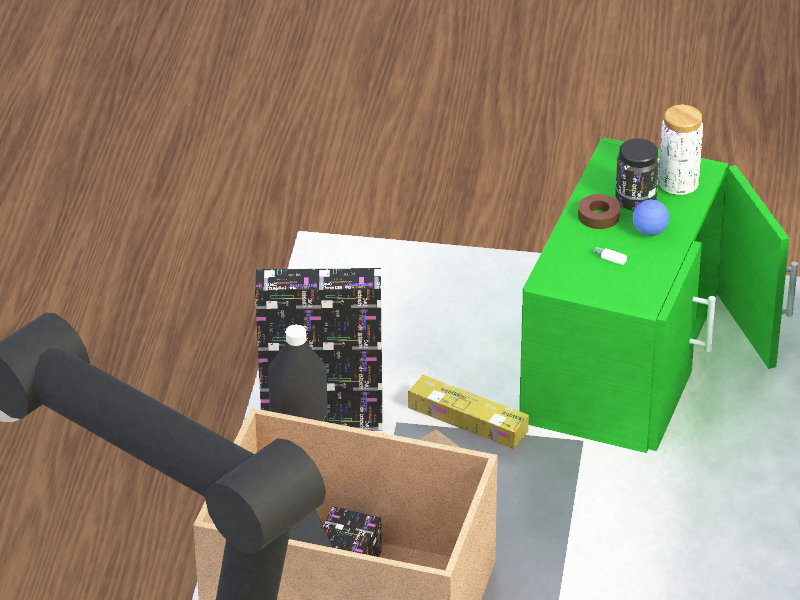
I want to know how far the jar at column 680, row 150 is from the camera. 4.60m
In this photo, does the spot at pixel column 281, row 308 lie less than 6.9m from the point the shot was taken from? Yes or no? yes
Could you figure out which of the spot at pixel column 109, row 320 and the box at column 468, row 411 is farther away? the spot at pixel column 109, row 320
